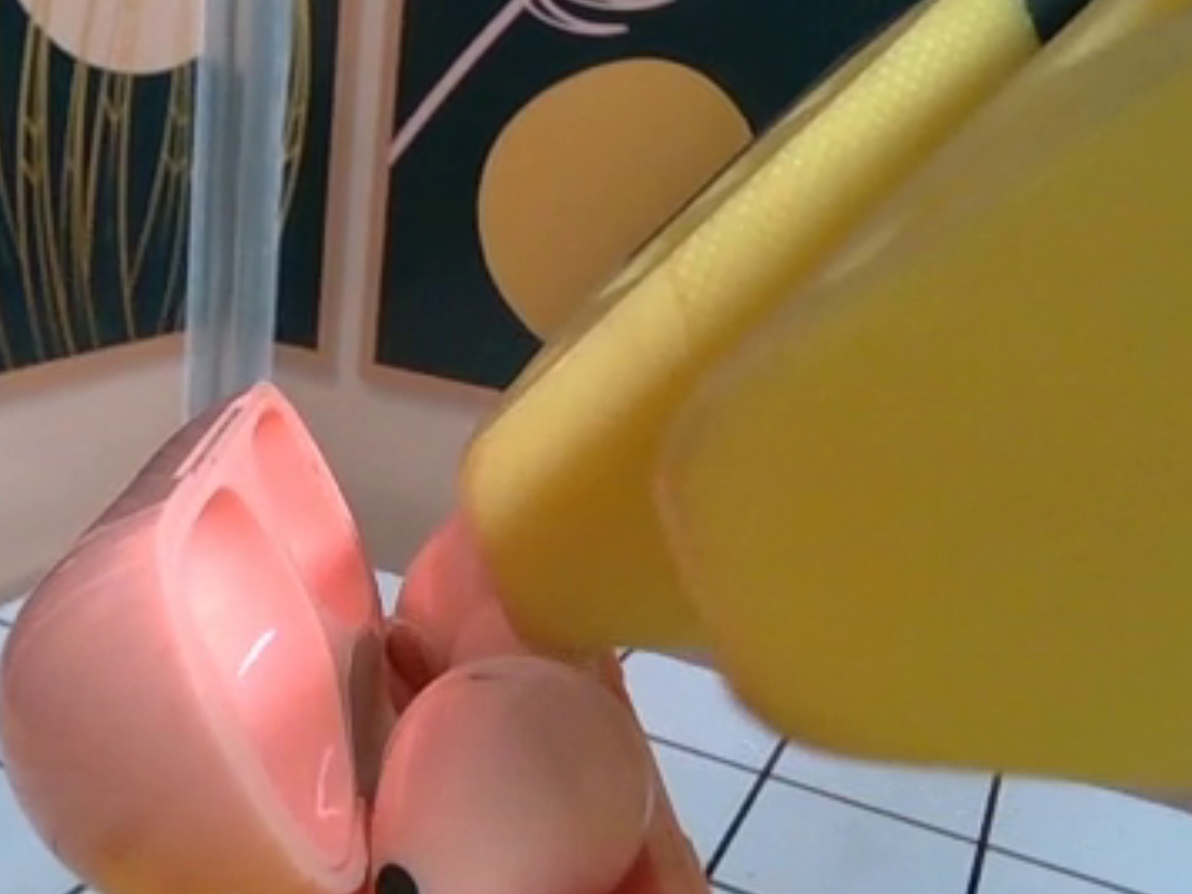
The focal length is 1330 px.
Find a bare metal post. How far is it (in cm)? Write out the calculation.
Pixel: (246, 21)
Edge pixels: (199, 52), (290, 57)
Apparent size = √((290 - 199)² + (57 - 52)²) = 91 px
Real size ≈ 5.7 cm
Distance = focal length × real size / apparent size = 1330 × 5.7 / 91 = 83.3 cm
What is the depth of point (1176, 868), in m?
0.589
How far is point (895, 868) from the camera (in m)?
0.566
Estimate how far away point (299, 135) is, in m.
0.843
